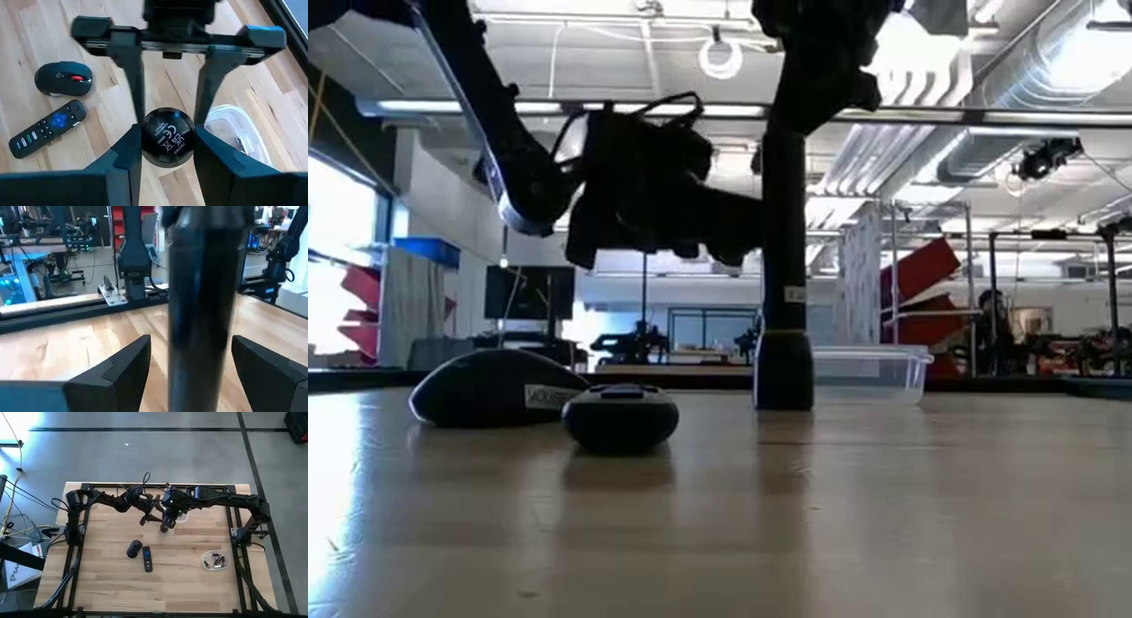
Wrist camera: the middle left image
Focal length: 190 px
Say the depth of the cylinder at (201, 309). Approximately 8.8 cm
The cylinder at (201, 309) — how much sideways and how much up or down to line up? Right: 0.3 cm, then up: 2.6 cm
